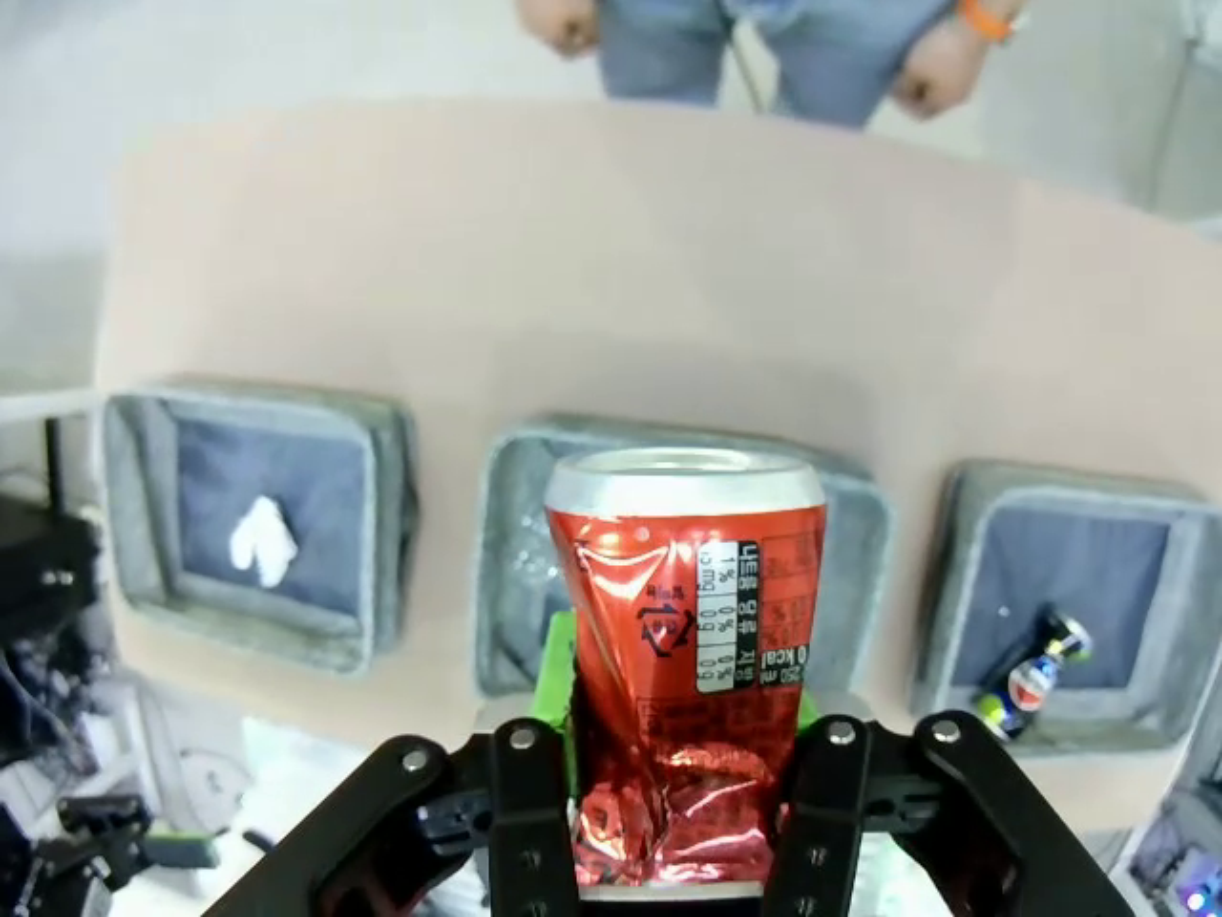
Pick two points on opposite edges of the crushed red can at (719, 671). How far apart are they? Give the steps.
Actual span: about 3.7 cm
Edge pixels: (579, 671), (804, 671)
Apparent span = 804 - 579 = 225 px
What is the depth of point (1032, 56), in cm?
114.0
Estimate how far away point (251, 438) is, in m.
0.578
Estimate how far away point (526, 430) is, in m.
0.467
